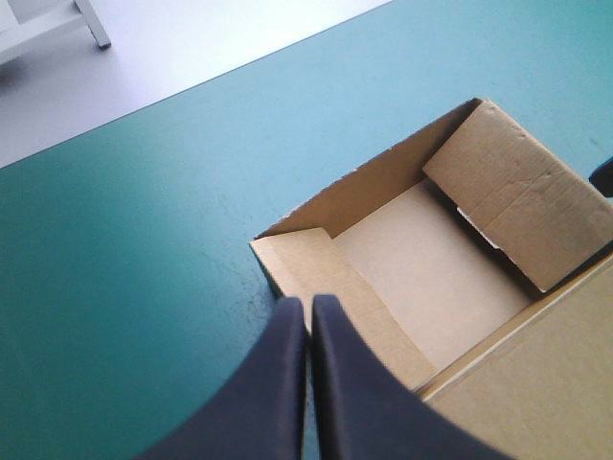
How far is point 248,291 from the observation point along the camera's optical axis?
0.504 m

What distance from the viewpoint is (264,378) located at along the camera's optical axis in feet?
0.262

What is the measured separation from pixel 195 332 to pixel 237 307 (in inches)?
1.88

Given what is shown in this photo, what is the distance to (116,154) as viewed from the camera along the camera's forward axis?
0.610 m

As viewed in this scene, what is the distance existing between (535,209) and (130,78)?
1419mm

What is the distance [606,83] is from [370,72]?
0.301m

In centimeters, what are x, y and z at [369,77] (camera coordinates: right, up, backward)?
(9.1, 17.7, -64.9)

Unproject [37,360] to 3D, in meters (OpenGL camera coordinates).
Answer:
(-0.266, -0.155, -0.482)

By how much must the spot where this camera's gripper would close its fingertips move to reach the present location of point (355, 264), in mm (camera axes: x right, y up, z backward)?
(55, -31, -389)

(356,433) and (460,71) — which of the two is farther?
(460,71)

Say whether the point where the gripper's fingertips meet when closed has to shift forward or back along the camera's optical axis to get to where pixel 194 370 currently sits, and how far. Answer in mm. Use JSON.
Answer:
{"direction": "forward", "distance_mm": 346}

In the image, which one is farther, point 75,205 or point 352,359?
point 75,205

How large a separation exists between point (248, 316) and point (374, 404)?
0.433 metres

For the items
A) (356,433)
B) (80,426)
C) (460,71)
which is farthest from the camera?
(460,71)

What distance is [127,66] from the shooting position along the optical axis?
158.3cm

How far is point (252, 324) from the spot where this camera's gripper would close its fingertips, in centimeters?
38.1

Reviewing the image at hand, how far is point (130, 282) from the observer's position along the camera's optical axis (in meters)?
0.519

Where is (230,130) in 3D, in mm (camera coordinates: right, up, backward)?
(-94, 99, -618)

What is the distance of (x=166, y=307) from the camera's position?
502mm

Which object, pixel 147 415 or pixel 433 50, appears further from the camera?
pixel 433 50

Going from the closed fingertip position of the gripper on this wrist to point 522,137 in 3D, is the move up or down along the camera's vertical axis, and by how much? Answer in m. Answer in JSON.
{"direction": "up", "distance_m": 0.095}

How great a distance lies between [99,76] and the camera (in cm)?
157.2

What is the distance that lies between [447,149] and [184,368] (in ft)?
1.136

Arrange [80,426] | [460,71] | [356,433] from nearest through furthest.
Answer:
1. [356,433]
2. [80,426]
3. [460,71]

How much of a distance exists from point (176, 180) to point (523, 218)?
38.9cm

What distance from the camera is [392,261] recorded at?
0.509 meters

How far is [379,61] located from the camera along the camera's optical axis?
2.170 feet
